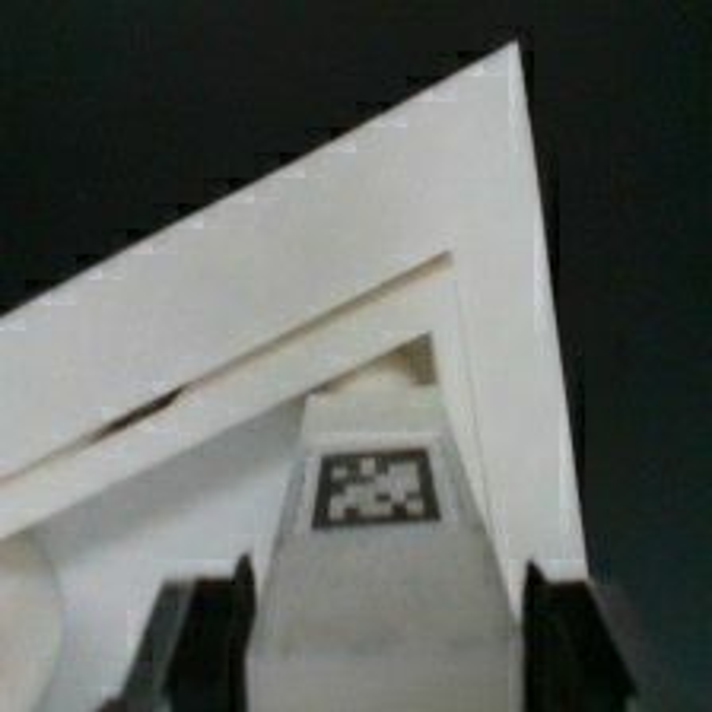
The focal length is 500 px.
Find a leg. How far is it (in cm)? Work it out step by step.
Location: (383, 557)
Edges: (274, 549), (491, 549)
Size in pixels = 491 − 274 = 217 px
True size ≈ 2.9 cm
Distance from the camera = focal length × true size ÷ size in pixels = 500 × 2.9 ÷ 217 = 6.7 cm
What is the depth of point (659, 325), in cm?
14.3
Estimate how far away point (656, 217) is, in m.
0.139
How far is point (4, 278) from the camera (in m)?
0.144
